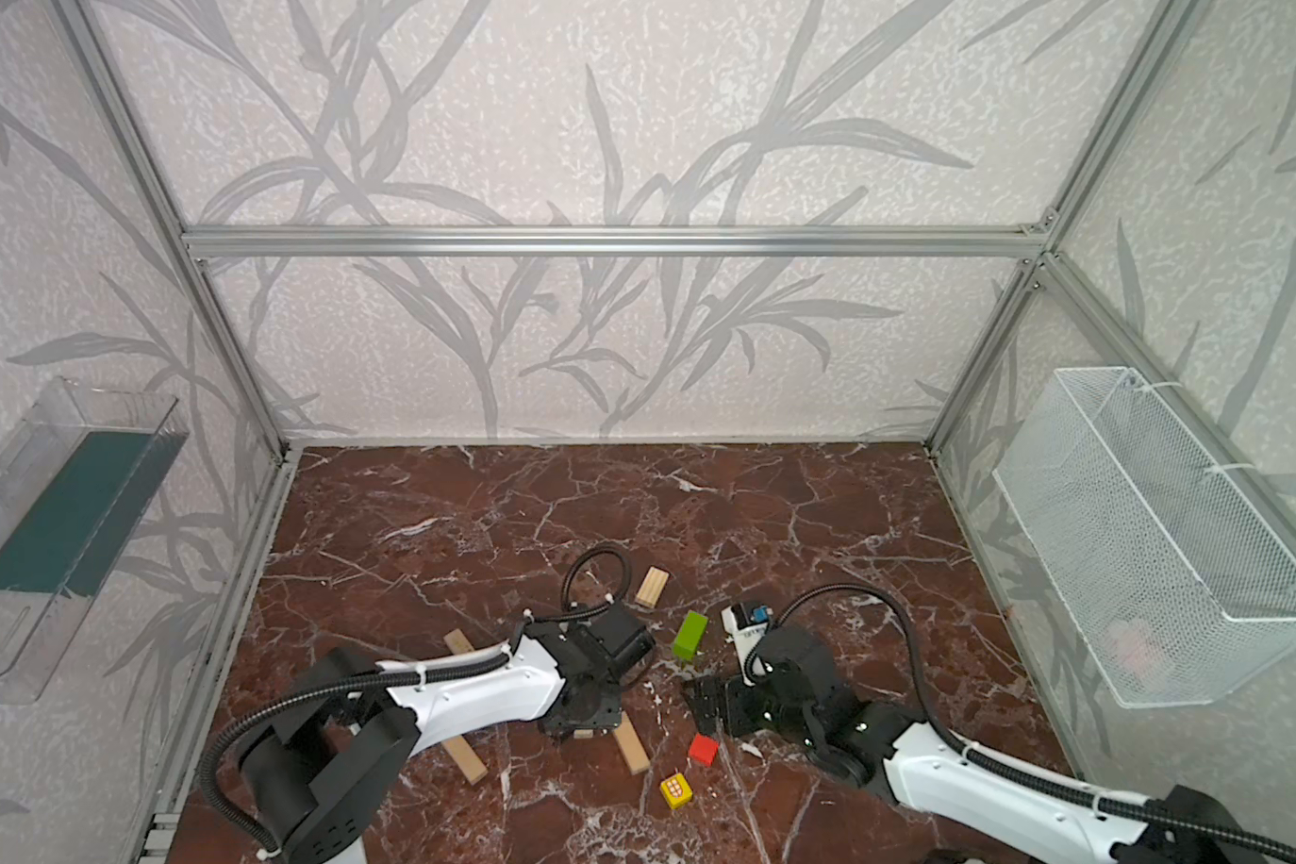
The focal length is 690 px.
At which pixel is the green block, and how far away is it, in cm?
(689, 633), 97.7 cm
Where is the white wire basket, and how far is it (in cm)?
(1140, 590), 80.8 cm
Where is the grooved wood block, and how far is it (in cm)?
(656, 579), 104.2 cm
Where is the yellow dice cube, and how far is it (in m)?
(676, 790), 0.839 m
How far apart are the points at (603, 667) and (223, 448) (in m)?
0.782
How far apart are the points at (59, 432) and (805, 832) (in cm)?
97.0
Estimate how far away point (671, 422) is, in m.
1.258
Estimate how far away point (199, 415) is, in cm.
105.4
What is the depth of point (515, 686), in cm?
58.1
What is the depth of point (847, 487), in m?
1.191
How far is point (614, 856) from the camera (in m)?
0.812
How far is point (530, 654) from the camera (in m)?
0.621
